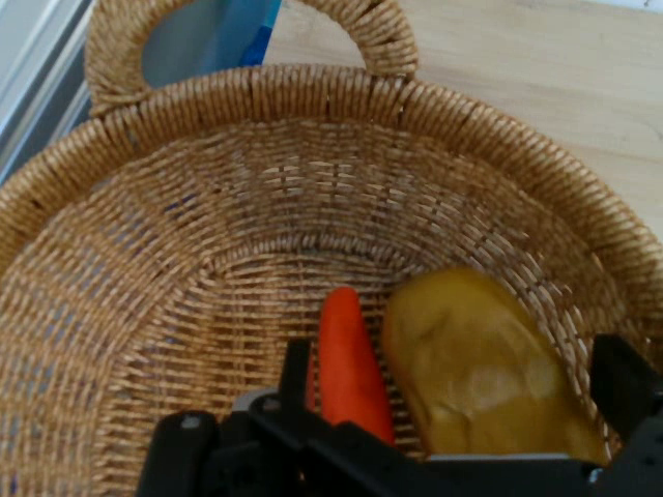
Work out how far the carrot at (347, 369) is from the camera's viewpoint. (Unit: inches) About 8.9 in.
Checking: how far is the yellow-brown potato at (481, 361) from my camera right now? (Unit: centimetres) Estimated at 19.9 cm.
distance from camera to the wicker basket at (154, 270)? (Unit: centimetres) 26.4 cm.
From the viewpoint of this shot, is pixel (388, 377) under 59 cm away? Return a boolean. true
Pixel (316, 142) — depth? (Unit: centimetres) Roughly 23.7 cm from the viewpoint.
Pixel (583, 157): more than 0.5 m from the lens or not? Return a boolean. false
